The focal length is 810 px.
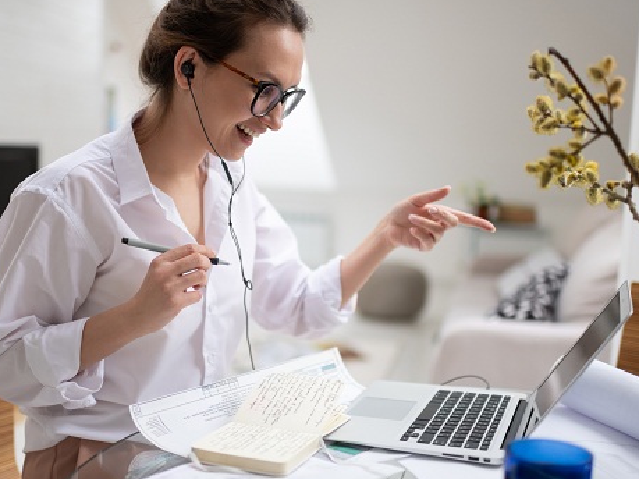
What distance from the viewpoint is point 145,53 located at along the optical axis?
1.51 meters

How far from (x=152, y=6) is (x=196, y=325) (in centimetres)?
483

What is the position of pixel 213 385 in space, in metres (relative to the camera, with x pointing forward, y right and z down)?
(1.21, -0.16, 0.22)

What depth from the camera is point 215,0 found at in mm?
1364

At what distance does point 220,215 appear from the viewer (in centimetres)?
157

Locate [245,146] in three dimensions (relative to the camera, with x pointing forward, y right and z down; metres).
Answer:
(1.43, -0.13, -0.16)

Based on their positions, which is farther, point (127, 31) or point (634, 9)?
point (127, 31)

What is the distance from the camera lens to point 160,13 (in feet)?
4.83

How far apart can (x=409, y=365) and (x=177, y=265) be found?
320cm

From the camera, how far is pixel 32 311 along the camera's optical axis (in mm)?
1247

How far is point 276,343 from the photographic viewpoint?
4.53m

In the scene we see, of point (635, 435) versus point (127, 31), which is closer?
point (635, 435)

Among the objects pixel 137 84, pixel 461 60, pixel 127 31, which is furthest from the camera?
pixel 127 31

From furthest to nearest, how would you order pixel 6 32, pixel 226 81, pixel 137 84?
pixel 6 32
pixel 137 84
pixel 226 81

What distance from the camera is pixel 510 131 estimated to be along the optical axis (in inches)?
209

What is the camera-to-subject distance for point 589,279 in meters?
3.23

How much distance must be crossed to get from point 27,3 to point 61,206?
2.89 m

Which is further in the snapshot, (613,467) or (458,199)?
(458,199)

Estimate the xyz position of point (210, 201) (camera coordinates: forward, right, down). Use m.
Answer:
(1.57, -0.21, -0.08)

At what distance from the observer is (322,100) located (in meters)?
5.49

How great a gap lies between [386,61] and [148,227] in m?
3.86

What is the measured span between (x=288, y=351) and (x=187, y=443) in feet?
11.0

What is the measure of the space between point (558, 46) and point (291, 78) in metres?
3.60
